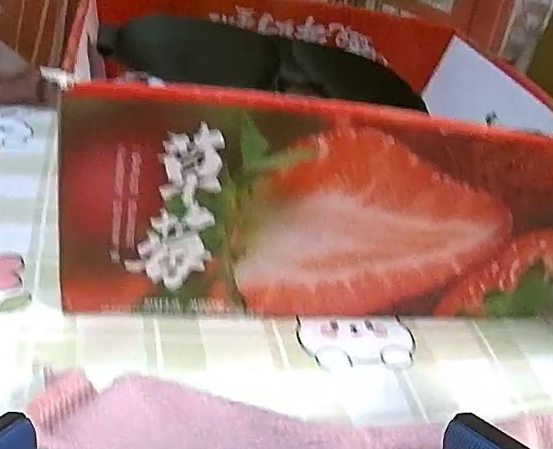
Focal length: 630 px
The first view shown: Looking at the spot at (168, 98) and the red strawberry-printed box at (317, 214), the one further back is the red strawberry-printed box at (317, 214).
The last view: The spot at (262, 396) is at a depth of 30 centimeters.
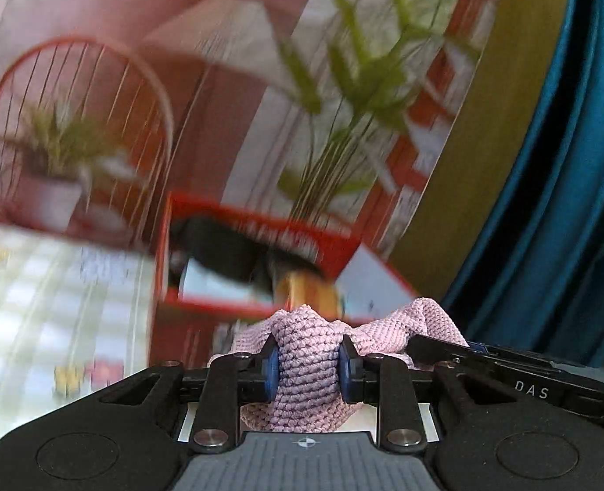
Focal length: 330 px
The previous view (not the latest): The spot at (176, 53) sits 36 centimeters from the camera.
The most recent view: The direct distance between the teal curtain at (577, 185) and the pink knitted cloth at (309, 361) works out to 65 centimeters.
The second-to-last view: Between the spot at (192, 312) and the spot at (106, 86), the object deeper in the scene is the spot at (192, 312).
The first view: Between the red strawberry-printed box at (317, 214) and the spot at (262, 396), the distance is 9 centimeters.
